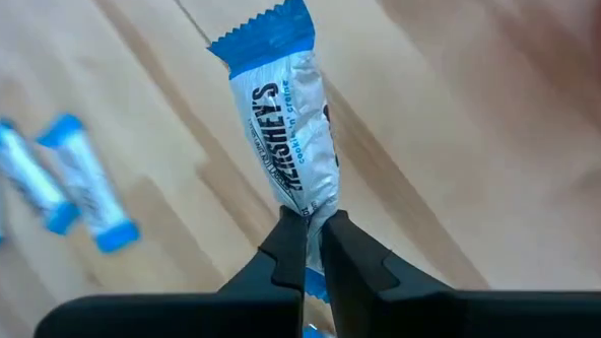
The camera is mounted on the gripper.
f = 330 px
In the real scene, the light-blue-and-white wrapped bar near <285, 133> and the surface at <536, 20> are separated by 14.9 cm, point to point.
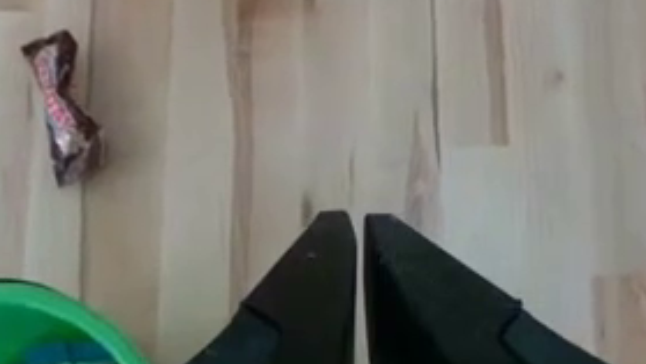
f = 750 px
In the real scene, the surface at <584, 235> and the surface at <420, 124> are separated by 12.0 cm, point to point.
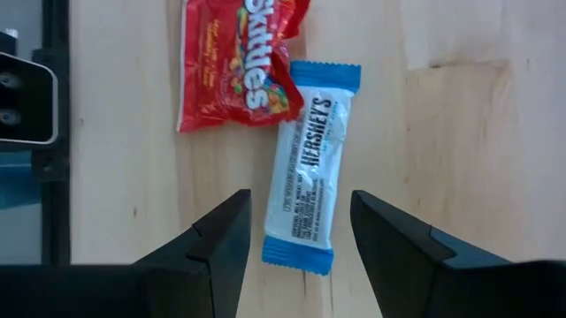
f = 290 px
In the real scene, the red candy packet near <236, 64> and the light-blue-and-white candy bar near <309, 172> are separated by 6.0 cm, point to point.
